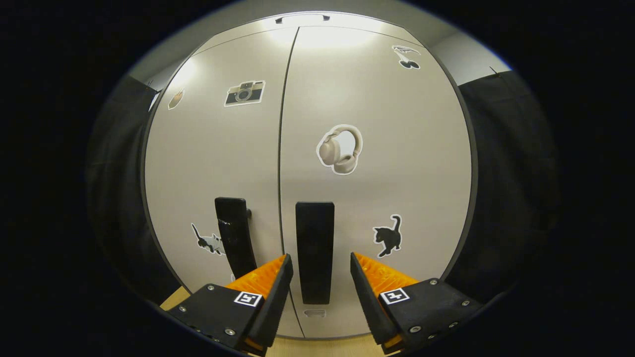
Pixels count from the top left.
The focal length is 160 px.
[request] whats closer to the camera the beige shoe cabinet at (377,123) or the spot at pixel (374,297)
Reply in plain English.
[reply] The spot at pixel (374,297) is closer to the camera.
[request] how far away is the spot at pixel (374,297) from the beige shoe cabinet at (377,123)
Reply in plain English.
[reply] The distance is about 180 mm.
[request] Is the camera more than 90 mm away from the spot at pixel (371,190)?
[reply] Yes
